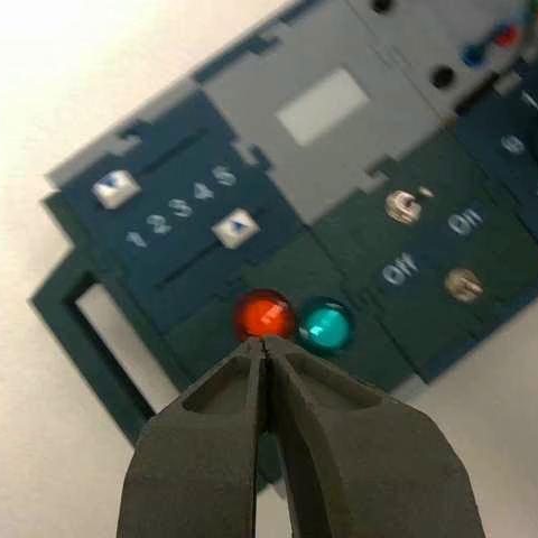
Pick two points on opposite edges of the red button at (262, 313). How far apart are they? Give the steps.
True size ≈ 3.1 cm
Opposite edges: (235, 315), (293, 312)
Size in the image = √((293 - 235)² + (315 - 312)²) = 58 px
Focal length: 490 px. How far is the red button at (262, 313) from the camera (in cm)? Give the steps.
Distance = focal length · true size / size in the image = 490 · 3.1 / 58 = 26.2 cm
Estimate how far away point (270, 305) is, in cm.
25.8
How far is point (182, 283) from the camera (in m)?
0.266
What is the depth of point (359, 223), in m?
0.270
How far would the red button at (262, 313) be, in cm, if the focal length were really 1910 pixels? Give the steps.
Distance = focal length · true size / size in the image = 1910 · 3.1 / 58 = 102.1 cm
